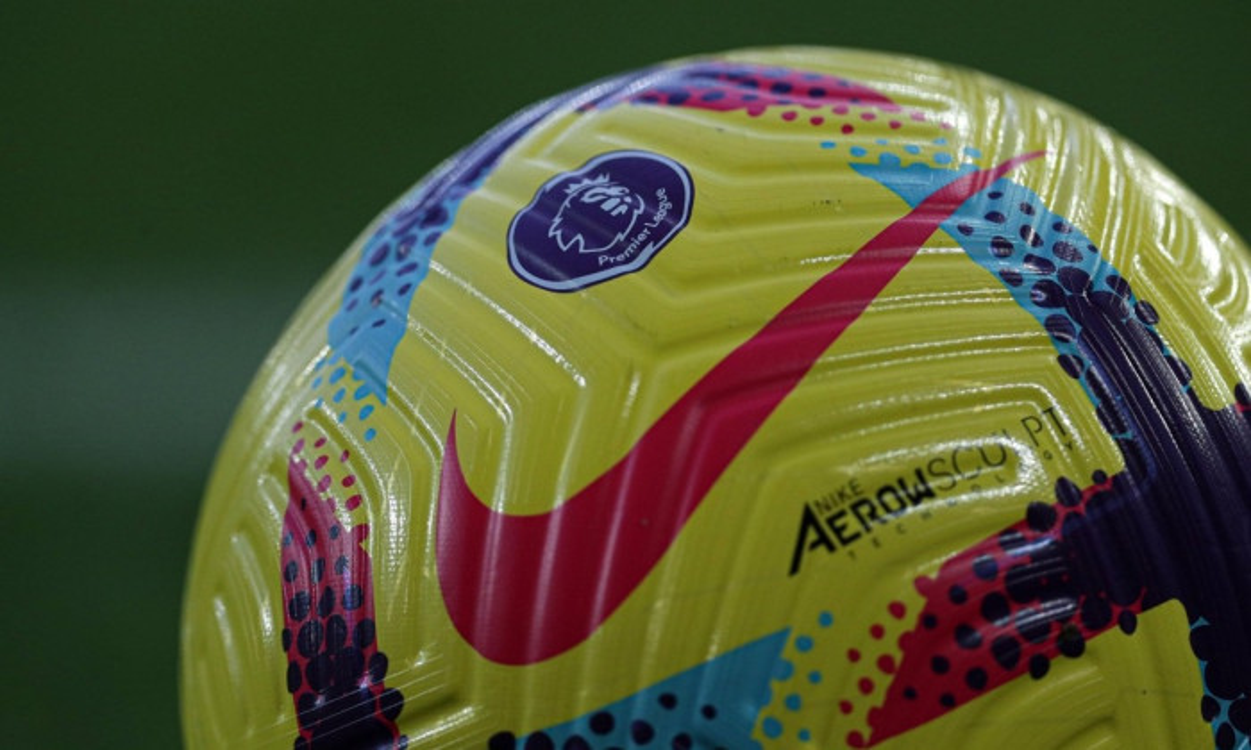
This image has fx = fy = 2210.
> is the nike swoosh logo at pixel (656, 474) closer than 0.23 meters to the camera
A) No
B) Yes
A)
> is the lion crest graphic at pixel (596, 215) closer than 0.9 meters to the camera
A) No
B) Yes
B)
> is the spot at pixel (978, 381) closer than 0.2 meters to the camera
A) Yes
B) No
B)
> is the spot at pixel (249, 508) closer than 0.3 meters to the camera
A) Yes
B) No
B)
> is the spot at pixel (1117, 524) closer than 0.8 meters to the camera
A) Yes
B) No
A)
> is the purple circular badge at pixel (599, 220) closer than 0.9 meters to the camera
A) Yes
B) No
A)
